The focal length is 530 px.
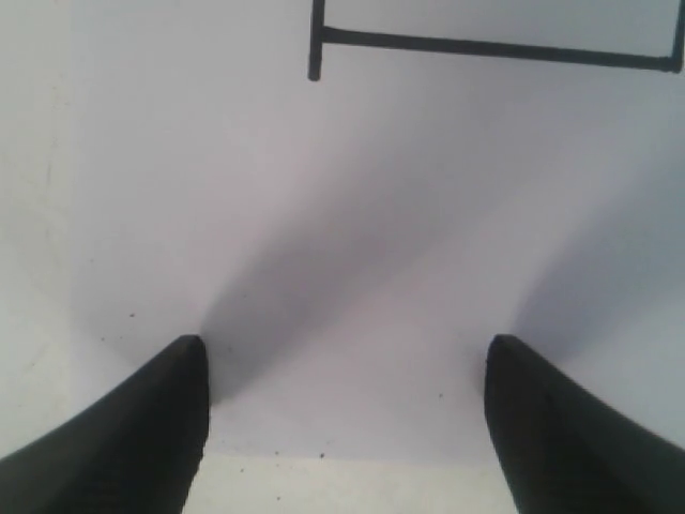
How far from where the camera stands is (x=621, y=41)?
11.6 cm

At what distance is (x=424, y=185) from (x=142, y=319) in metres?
0.070

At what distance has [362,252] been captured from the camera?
119 millimetres

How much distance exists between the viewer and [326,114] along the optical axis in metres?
0.116

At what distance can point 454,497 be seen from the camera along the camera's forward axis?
0.126 metres

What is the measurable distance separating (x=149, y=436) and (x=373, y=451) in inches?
2.21

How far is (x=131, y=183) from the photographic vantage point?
0.380ft

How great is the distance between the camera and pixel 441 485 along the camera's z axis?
0.125 m

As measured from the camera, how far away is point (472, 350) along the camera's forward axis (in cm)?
12.2

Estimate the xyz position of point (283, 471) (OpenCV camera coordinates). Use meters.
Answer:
(-0.013, 0.056, 0.124)

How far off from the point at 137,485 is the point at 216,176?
0.203 ft

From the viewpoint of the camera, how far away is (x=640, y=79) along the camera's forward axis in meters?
0.117

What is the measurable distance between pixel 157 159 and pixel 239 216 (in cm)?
2.1

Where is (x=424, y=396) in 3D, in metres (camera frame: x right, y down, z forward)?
(0.019, 0.038, 0.123)

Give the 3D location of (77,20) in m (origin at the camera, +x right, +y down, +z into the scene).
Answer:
(-0.055, -0.045, 0.112)

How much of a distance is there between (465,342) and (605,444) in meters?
0.048

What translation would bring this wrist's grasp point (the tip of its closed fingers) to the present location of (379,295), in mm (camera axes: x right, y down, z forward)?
(7, -18, 0)

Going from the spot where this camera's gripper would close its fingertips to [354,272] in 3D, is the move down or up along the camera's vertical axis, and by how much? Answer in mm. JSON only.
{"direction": "up", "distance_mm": 23}

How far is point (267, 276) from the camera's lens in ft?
0.390

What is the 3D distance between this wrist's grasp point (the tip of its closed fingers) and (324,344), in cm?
0.8

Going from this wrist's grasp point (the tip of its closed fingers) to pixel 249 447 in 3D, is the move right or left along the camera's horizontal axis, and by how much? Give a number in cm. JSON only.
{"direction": "left", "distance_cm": 2.3}
